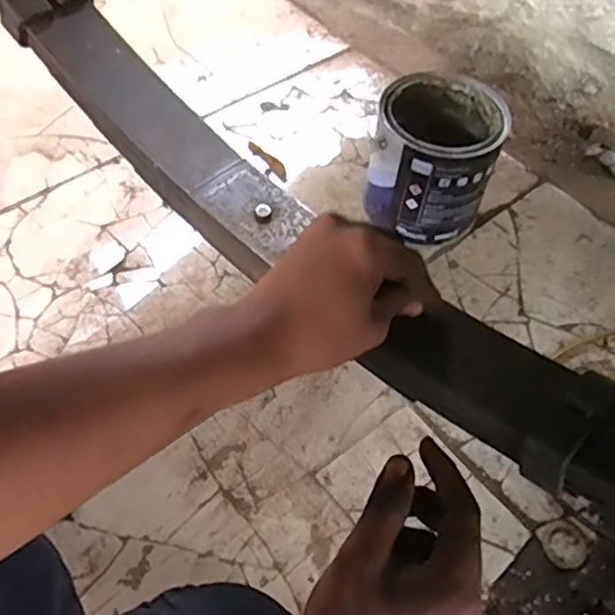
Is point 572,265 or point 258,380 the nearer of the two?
point 258,380

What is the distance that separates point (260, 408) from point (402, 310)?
0.289 m

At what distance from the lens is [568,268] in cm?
77.4

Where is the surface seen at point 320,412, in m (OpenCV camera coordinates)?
(0.014, 0.111, 0.668)

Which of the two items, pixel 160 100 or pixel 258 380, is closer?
pixel 258 380

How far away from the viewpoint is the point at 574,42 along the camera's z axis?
3.398ft

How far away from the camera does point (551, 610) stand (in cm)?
57.5

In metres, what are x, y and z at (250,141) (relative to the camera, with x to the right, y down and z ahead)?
(-0.081, -0.235, 0.894)

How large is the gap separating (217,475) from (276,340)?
31.7 centimetres

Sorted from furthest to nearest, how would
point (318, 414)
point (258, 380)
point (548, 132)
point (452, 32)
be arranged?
1. point (452, 32)
2. point (548, 132)
3. point (318, 414)
4. point (258, 380)

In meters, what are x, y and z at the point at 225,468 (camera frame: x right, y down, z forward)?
(-0.081, 0.159, 0.625)

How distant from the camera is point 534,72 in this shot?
0.971 m

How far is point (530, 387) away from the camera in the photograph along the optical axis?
1.265 feet

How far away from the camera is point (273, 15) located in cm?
105.1

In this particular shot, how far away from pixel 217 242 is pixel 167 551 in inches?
11.54

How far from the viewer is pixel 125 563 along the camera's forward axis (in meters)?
0.567

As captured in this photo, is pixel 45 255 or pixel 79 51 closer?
pixel 79 51

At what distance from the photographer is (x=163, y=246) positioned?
30.62 inches

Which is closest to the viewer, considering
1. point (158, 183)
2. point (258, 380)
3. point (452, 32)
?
point (258, 380)

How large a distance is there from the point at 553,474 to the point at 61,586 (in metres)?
0.332

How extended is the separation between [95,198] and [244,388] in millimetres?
565

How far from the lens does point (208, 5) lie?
106.5cm

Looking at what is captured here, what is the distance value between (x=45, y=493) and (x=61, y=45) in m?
0.386
